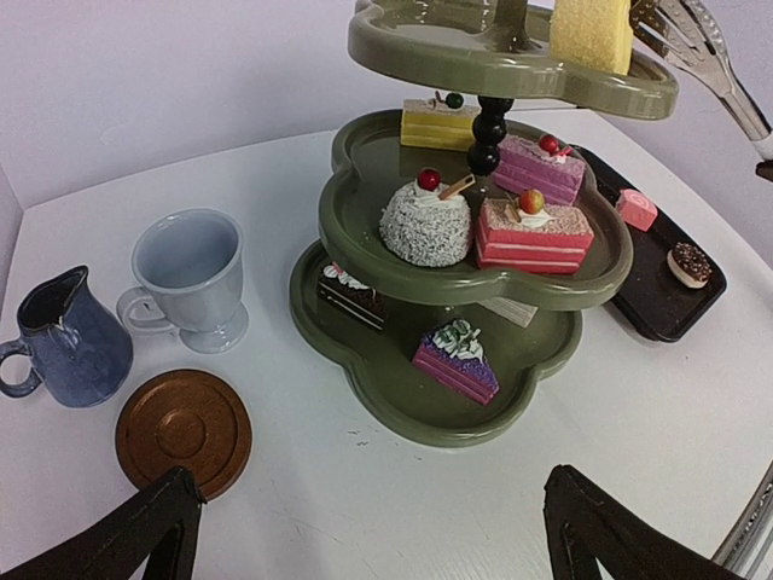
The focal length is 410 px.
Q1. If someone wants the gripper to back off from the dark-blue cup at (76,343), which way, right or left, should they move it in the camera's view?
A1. Right

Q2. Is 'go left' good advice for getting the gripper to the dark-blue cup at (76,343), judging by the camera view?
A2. Yes

